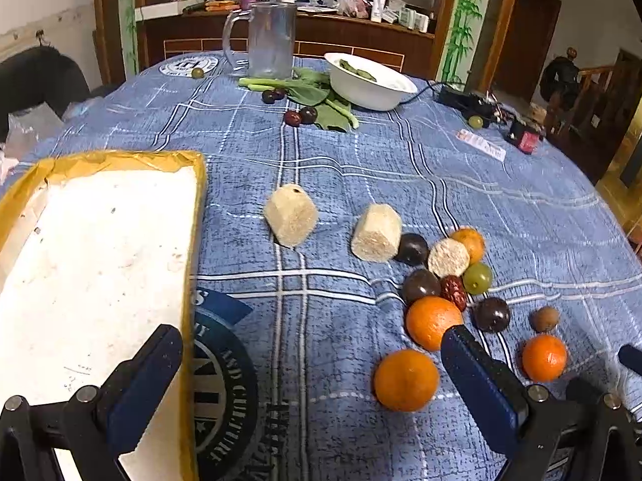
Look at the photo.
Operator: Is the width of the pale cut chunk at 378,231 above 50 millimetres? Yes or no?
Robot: no
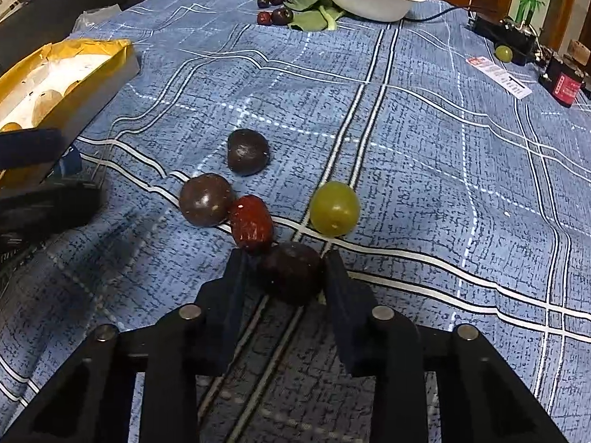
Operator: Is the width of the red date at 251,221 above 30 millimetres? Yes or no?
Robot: no
